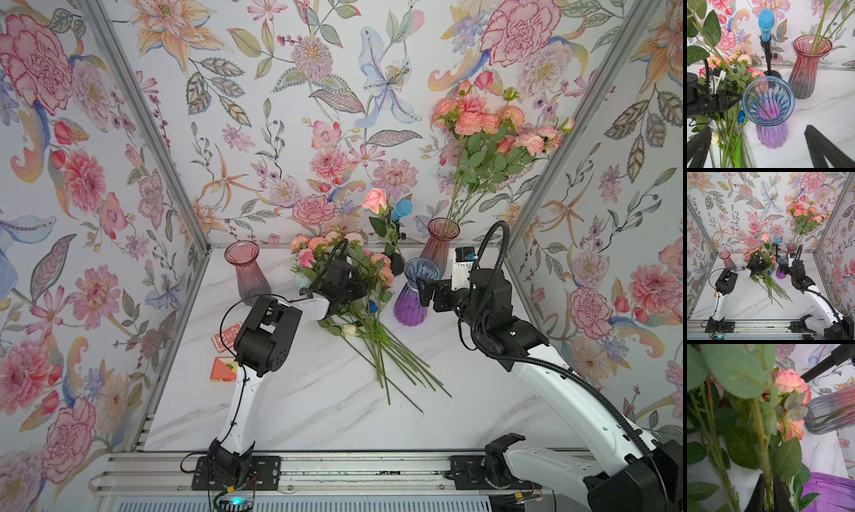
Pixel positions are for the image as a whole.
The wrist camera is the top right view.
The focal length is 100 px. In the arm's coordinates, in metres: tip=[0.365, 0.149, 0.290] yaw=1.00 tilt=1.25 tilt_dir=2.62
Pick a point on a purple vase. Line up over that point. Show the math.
Purple vase: pixel (772, 137)
Going straight down, the gripper lands at: (772, 164)
Gap right in the image: about 0.010 m
Gap up in the image: about 0.046 m
Image right, in the arm's axes = (cos(yaw), sin(yaw)) = (cos(1.00), sin(1.00)) = (0.540, 0.841)
Image up, in the arm's axes = (-sin(yaw), cos(yaw)) = (-0.841, 0.540)
Move = gap right * image right + gap up * image up = 0.010 * (0.540, 0.841) + 0.046 * (-0.841, 0.540) = (-0.033, 0.033) m
New position = tip + move = (0.365, 0.149) + (-0.033, 0.033) = (0.332, 0.182) m
Distance to move = sqrt((-0.033)^2 + 0.033^2) = 0.047 m
Already lined up (within 0.02 m)? 0.047 >= 0.02, so no
